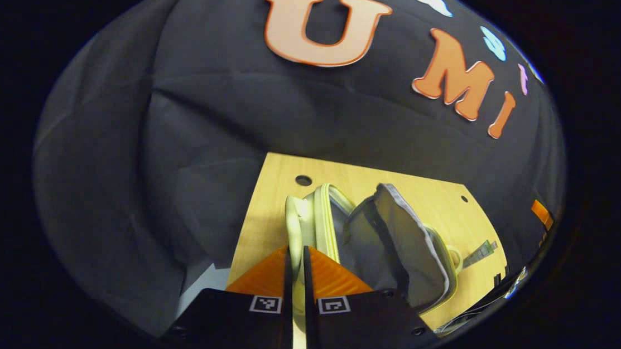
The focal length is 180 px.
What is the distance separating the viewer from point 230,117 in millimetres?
497

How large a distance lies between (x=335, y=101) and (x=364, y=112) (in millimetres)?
107

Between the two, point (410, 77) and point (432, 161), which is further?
point (432, 161)

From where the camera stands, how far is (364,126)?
1.872 feet

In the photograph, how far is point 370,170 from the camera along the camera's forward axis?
72.9 cm

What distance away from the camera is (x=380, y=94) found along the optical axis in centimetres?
47.1

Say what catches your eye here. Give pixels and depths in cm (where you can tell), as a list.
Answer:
- wooden table (276,192): 54.1 cm
- small pale yellow suitcase (326,214): 18.7 cm
- small tube (480,253)

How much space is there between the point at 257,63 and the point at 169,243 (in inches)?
34.42

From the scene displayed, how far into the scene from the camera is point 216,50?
315mm

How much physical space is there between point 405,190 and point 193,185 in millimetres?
831

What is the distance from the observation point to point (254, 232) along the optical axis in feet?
1.324

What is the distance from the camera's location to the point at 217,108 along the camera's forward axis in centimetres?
46.2

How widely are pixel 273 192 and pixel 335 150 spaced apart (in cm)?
28.6

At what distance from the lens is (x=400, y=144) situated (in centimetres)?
62.1

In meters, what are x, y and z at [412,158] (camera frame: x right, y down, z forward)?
(0.432, -0.077, 0.663)

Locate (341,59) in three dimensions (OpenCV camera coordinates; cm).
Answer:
(9.0, -34.2, 37.6)

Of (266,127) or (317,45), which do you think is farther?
(266,127)

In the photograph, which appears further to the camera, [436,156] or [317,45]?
[436,156]
